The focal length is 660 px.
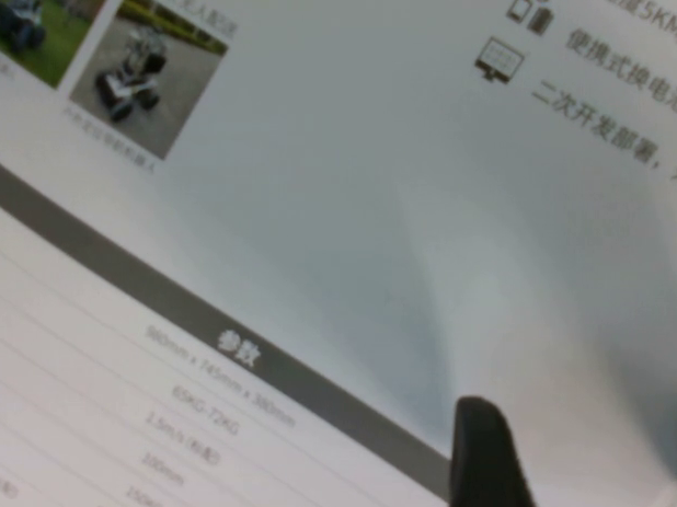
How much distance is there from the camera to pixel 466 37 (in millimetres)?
130

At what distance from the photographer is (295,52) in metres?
0.135

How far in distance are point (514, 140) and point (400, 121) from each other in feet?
0.073

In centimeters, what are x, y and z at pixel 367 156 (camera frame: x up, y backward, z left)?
(1.9, -13.3, -0.6)

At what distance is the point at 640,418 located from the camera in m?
0.127

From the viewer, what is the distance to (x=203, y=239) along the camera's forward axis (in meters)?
0.138

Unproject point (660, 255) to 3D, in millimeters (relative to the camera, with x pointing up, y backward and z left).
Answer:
(0, -125, -60)

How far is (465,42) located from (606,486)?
9.0 centimetres

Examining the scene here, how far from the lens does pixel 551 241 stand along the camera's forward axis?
127 mm

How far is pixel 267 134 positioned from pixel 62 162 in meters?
0.046

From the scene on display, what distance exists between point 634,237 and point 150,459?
10.7cm

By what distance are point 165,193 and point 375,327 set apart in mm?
52

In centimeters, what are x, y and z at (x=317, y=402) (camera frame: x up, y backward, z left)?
(-3.0, -13.5, 0.4)

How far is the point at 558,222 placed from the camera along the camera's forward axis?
4.99 inches

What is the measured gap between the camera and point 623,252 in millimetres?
125

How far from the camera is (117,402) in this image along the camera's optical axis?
5.59 inches

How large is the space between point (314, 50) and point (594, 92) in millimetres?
54

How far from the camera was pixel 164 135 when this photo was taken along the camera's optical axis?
140mm
